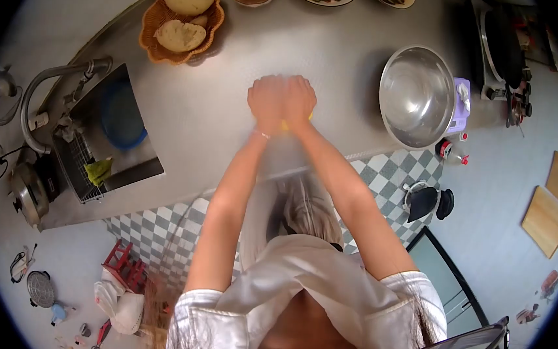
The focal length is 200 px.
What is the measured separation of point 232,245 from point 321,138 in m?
0.258

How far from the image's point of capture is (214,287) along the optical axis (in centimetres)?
23.3

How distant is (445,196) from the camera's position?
1.179 meters

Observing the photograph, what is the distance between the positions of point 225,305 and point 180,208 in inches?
61.58

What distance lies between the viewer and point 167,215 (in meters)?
1.636

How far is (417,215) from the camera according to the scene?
1.376 m

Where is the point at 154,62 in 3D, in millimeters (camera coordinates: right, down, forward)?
(-280, -250, 336)

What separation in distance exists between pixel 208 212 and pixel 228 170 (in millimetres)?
92

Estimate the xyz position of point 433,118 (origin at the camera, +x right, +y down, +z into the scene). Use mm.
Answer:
(453, -161, 446)

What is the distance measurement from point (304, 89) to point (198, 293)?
416 mm

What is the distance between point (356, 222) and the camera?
0.956 feet

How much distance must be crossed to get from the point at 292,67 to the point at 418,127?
864mm

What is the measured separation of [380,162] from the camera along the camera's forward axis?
1380mm

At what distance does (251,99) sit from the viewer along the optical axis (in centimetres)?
41.9

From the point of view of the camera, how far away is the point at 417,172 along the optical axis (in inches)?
56.90

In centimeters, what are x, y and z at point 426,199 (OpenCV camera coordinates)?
(121.1, 21.1, 132.0)

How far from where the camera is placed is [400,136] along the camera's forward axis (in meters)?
0.461

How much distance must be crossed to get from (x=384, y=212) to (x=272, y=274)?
1644mm
